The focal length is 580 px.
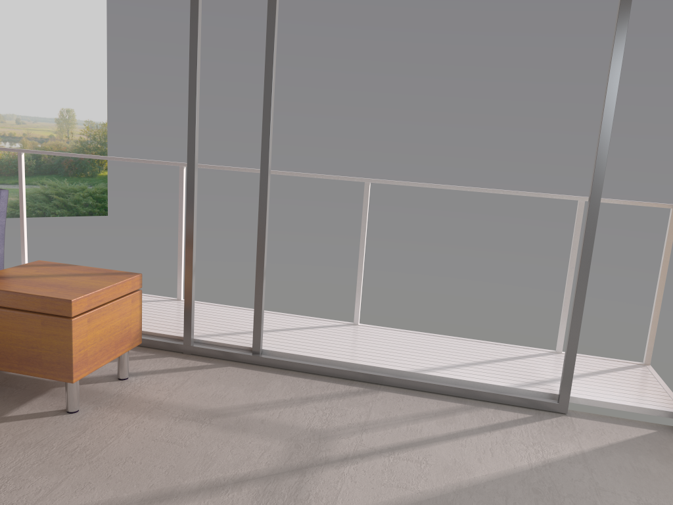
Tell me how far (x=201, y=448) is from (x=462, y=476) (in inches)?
43.3

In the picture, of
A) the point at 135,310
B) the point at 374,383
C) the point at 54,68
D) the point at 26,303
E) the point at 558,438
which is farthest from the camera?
the point at 54,68

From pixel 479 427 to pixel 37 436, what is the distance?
2.00 meters

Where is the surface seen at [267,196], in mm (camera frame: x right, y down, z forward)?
(-386, -313, 3243)

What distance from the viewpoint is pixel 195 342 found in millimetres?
3531

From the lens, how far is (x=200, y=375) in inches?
126

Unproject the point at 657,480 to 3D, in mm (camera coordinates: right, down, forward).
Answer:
(1364, 970, 2475)

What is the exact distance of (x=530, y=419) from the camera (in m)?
2.96

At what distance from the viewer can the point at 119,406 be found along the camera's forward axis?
2798 millimetres

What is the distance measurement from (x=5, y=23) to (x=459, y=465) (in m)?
22.8

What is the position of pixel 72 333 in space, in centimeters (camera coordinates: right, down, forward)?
(-116, 35, 255)

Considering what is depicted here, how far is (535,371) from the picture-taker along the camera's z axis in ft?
11.2

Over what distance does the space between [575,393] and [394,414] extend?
102cm

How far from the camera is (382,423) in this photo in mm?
2813

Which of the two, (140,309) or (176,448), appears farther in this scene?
(140,309)

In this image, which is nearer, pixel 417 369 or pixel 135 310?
pixel 135 310

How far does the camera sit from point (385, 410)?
2.95 meters

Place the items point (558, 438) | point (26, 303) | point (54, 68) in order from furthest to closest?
point (54, 68)
point (558, 438)
point (26, 303)

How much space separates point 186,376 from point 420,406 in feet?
4.17

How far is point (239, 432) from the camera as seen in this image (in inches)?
103

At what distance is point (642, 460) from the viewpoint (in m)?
2.63

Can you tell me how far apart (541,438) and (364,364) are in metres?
1.02

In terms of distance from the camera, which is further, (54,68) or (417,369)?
(54,68)
